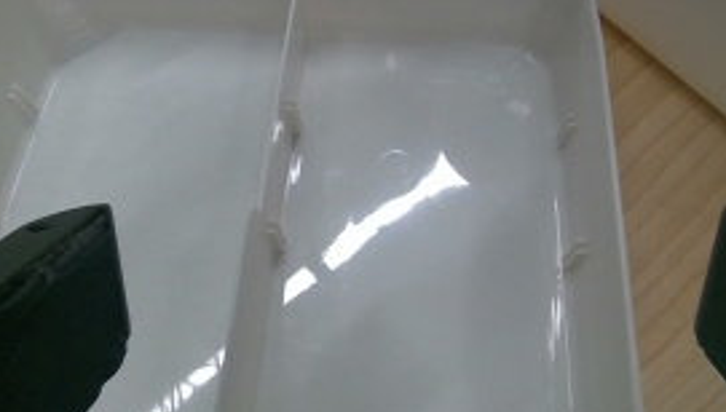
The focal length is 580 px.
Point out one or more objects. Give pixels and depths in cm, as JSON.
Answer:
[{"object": "tray", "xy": [344, 244], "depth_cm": 16.4}]

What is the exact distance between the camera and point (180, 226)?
6.62 inches

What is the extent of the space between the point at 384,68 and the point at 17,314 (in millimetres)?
145

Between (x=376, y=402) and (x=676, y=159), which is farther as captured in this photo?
(x=676, y=159)

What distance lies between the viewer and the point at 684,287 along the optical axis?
0.507ft

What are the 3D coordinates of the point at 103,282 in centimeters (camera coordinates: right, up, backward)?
(-3.6, -1.1, -8.1)

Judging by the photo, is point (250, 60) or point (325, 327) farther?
point (250, 60)

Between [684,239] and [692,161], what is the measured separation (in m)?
0.026

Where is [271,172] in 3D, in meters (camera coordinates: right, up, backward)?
(-0.026, 0.009, -0.169)

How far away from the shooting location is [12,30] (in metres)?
0.178

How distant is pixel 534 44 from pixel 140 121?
5.04 inches

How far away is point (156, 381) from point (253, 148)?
0.072 m

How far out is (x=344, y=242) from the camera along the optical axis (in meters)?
0.164

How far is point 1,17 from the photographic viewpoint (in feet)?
0.567

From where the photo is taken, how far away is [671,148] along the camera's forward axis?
17.3 cm

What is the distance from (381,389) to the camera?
5.76 inches

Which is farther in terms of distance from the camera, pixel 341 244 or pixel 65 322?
pixel 341 244

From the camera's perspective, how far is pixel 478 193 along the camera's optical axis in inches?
6.66
